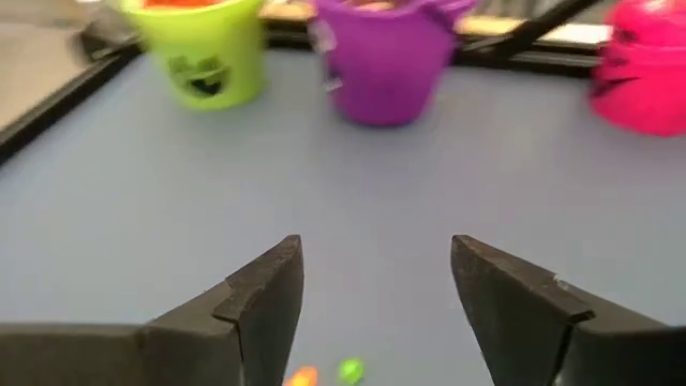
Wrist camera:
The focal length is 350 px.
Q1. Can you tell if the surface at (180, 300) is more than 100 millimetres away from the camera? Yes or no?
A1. yes

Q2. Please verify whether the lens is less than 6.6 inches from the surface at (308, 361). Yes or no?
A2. no

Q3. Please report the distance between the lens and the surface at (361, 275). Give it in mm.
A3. approximately 260 millimetres

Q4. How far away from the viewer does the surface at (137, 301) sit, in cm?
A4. approximately 24.6 centimetres

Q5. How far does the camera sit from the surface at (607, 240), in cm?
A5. approximately 28.0 centimetres

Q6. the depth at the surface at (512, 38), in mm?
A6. approximately 444 millimetres

